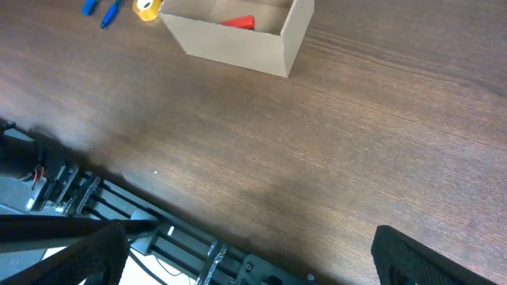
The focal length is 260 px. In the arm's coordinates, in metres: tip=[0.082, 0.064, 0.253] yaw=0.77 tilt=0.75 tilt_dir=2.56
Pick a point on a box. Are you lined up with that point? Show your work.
Box: pixel (261, 50)
Where the gripper would land if lowered straight down: (290, 224)
Offset right in the image ~ -0.030 m
Offset up in the image ~ 0.238 m
Image right, in the arm's axes = (cos(yaw), sin(yaw)) = (cos(0.77), sin(0.77)) = (0.718, 0.696)
Image up, in the arm's axes = (-sin(yaw), cos(yaw)) = (-0.696, 0.718)
Move = offset right * image right + offset up * image up = -0.030 * (0.718, 0.696) + 0.238 * (-0.696, 0.718) = (-0.187, 0.150) m
Goal = tip + move = (0.082, 0.064) + (-0.187, 0.150) = (-0.105, 0.214) m
Length of the move = sqrt((-0.187)**2 + 0.150**2) = 0.240 m
Lined up (within 0.02 m)? 0.240 >= 0.02, so no
